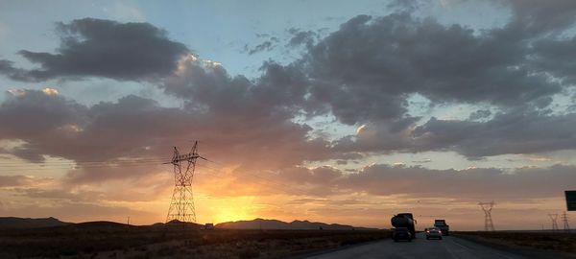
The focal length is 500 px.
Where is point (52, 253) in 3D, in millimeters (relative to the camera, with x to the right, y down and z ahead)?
(-22524, 11882, 47344)

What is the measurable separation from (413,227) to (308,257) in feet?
150

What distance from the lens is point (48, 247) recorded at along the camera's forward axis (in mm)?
57531

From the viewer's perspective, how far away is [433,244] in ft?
179

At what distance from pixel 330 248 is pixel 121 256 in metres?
19.0

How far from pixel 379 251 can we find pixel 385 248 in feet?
16.7

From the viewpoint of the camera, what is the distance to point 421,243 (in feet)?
188

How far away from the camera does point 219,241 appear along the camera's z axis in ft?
226

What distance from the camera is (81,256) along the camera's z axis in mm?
43156

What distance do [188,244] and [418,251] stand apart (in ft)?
104

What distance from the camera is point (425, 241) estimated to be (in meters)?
64.9

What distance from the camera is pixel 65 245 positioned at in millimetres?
63344

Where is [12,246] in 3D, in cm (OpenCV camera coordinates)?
(-3336, 1410, 5988)

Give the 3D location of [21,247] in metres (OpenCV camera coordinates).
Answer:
(-31.12, 13.74, 57.88)

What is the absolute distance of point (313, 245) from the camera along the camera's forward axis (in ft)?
192

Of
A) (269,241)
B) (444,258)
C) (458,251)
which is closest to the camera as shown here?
(444,258)

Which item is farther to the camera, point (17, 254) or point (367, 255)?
point (17, 254)

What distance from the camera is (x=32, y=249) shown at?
52.8 metres

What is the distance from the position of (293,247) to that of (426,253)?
17.9m

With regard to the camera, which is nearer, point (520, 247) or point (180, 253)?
point (180, 253)

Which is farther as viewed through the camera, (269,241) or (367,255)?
(269,241)

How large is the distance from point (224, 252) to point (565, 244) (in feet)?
150

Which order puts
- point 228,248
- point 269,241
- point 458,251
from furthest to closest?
point 269,241 > point 228,248 > point 458,251
